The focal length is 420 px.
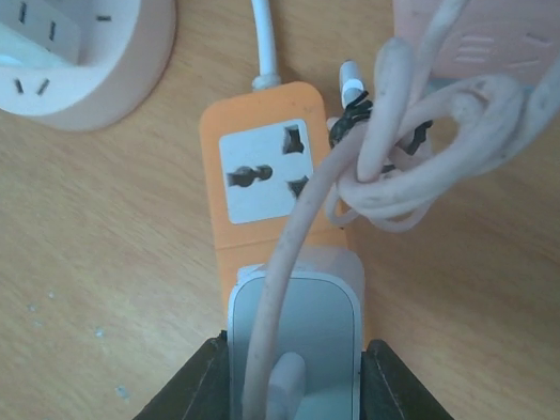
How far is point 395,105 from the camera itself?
2.57 inches

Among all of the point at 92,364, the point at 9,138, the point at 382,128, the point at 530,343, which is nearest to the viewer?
the point at 382,128

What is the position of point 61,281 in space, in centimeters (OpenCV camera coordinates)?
(-10.8, 3.6, 21.0)

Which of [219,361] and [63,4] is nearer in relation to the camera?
[219,361]

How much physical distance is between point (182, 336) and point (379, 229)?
100 millimetres

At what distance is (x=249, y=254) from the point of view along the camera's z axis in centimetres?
15.2

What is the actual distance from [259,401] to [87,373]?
0.166m

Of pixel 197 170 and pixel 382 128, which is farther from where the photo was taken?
pixel 197 170

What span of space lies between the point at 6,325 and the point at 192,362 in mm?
191

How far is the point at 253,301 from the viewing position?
8.4 cm

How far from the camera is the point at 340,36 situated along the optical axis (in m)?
0.180

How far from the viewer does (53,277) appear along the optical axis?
21.1 centimetres

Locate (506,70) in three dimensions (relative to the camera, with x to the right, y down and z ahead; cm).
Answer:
(6.7, -4.2, 12.2)

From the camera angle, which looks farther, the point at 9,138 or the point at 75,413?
the point at 9,138

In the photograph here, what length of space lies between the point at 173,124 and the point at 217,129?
4.8cm

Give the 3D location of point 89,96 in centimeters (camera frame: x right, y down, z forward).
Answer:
(-8.2, -4.8, 18.2)

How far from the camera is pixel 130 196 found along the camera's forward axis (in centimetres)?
20.3

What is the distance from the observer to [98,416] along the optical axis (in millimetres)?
199

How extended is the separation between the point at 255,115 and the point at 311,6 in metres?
0.066

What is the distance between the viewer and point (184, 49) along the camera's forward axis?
0.200 metres

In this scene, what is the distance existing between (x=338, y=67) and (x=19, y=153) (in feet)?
0.557

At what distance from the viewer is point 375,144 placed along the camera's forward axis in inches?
2.71

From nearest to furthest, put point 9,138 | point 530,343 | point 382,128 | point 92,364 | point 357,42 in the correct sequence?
1. point 382,128
2. point 530,343
3. point 357,42
4. point 92,364
5. point 9,138
